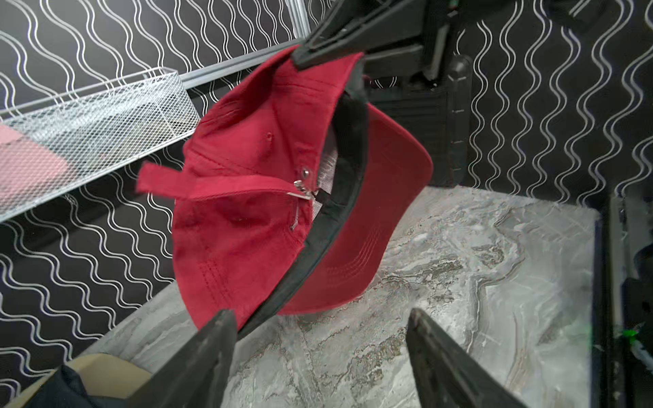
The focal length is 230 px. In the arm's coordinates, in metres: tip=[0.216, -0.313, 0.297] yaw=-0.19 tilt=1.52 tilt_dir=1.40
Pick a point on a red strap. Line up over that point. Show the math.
Red strap: pixel (207, 190)
Going straight down, the gripper lands: below the image
Offset right in the image ~ -0.071 m
Offset up in the image ~ 0.076 m
Image right, in the arm's axes = (cos(yaw), sin(yaw)) = (cos(-0.19), sin(-0.19)) = (0.982, -0.189)
Image up, in the arm's axes = (-sin(yaw), cos(yaw)) = (0.189, 0.982)
Move = offset right * image right + offset up * image up = -0.071 * (0.982, -0.189) + 0.076 * (0.189, 0.982) = (-0.055, 0.088) m
Target = tip + move = (0.216, -0.313) + (-0.055, 0.088) = (0.161, -0.225) m
Length of the move = sqrt((-0.055)**2 + 0.088**2) = 0.104 m
Lined up before the move (within 0.02 m)? 0.104 >= 0.02, so no
